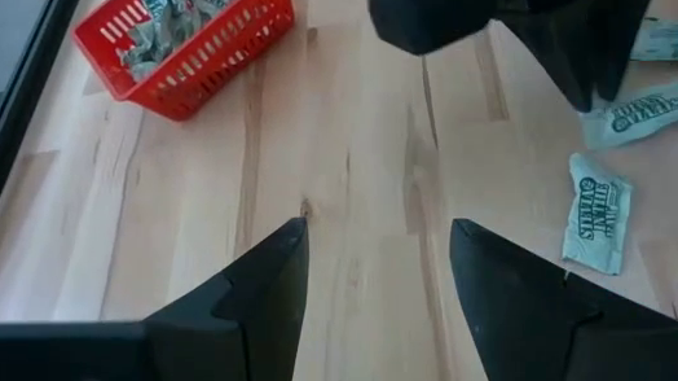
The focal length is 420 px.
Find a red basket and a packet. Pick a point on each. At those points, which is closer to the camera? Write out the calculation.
Red basket: at (245, 29), depth ~ 30.1 cm
Packet: at (595, 230), depth ~ 20.1 cm
Compare the depths: 20.1 < 30.1
Closer to the camera: packet
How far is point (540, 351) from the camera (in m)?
0.07
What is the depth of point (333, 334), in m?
0.22
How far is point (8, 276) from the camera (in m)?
0.30
